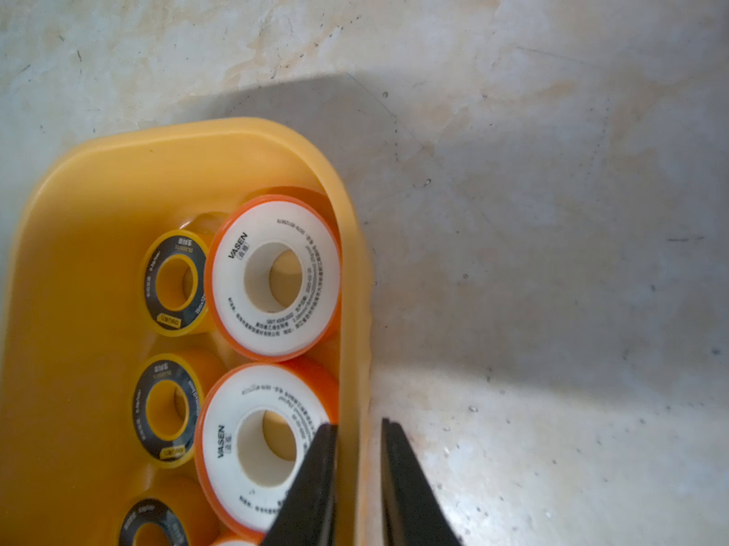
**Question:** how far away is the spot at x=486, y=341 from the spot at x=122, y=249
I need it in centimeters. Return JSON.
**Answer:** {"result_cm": 18.9}

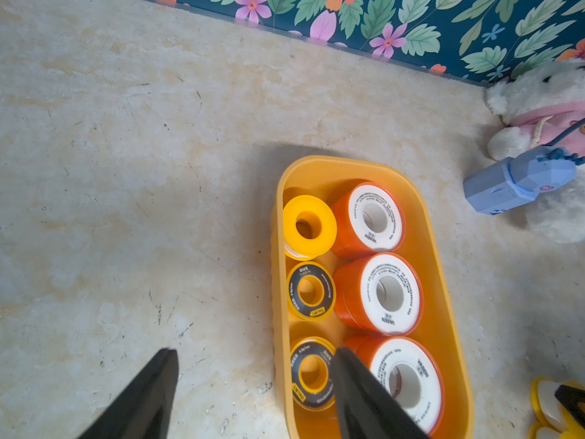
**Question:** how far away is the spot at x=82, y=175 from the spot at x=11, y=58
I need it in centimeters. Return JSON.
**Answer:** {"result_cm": 16.2}

